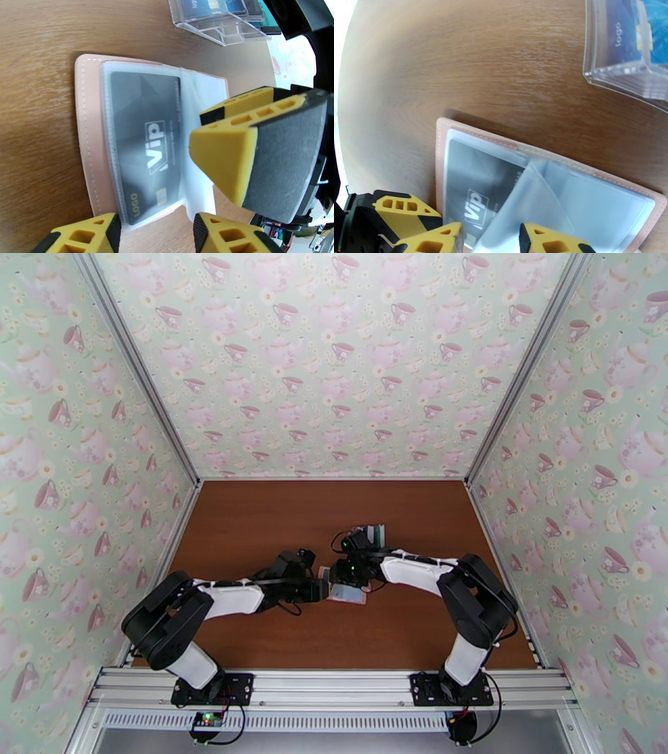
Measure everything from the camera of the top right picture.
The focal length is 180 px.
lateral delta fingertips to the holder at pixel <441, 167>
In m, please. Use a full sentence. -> With respect to the gripper tips, the lateral displacement of the holder at pixel <441, 167> is 0.046 metres left.
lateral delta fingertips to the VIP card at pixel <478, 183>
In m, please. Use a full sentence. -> With respect to the gripper tips, the lateral displacement of the VIP card at pixel <478, 183> is 0.015 metres left.
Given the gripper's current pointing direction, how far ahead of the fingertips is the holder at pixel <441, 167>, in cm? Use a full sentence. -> In the pointing direction, the distance still to close between the jaws and the holder at pixel <441, 167> is 4.8 centimetres.
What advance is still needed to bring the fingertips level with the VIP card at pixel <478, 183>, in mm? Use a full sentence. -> To be level with the VIP card at pixel <478, 183>, the gripper must still advance 27 millimetres.
